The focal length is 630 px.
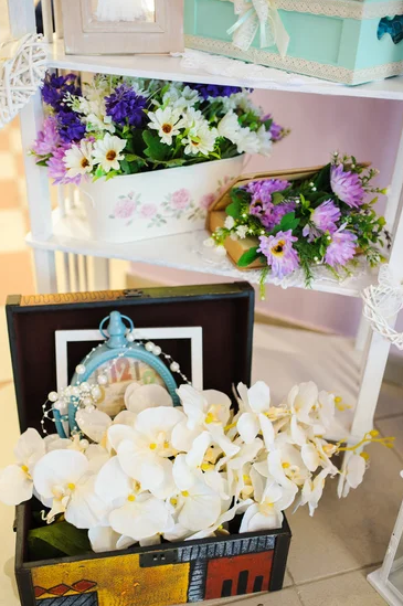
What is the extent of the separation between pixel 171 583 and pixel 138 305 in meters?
0.53

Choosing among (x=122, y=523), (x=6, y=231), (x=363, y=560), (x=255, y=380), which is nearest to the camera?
(x=122, y=523)

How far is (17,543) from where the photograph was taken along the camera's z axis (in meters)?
1.06

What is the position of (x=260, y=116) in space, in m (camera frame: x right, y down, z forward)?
(0.13, -0.40, 1.37)

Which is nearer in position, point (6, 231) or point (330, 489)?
point (330, 489)

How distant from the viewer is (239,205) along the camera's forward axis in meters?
1.27

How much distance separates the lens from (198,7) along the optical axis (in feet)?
3.86

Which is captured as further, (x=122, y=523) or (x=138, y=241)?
(x=138, y=241)

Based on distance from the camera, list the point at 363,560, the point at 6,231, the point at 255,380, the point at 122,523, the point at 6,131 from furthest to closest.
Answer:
the point at 6,131
the point at 6,231
the point at 255,380
the point at 363,560
the point at 122,523

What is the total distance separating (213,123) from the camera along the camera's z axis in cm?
126

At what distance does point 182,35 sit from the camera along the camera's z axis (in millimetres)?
1171

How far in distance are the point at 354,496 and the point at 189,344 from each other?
531 mm

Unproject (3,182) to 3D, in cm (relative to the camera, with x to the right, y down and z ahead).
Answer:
(-91, -55, 288)

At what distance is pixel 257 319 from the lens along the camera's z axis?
6.50 ft

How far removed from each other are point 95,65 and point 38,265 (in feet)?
1.57

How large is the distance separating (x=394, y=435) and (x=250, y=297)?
0.66 m

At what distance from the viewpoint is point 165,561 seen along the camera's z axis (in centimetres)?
109

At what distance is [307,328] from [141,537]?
1.01 metres

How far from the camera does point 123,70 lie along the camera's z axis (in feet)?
3.58

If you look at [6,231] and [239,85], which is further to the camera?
[6,231]

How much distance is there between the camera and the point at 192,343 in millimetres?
1312

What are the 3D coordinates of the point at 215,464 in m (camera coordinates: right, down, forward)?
(0.03, 0.30, 1.16)

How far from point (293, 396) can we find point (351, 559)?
420mm
